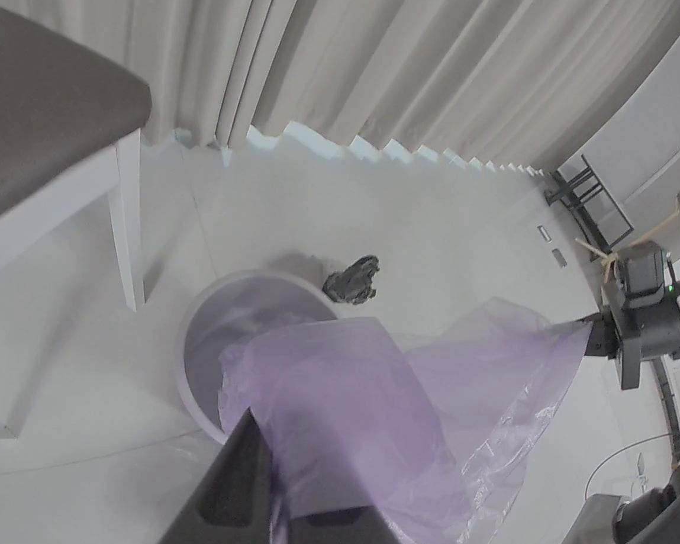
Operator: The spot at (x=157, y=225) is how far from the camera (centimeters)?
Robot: I'd say 58.4 cm.
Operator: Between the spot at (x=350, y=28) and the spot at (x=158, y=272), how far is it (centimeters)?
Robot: Estimated: 79.2 cm.
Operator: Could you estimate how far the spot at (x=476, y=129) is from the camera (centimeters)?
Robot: 141.3 cm or so.
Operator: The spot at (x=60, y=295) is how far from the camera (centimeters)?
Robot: About 41.2 cm from the camera.
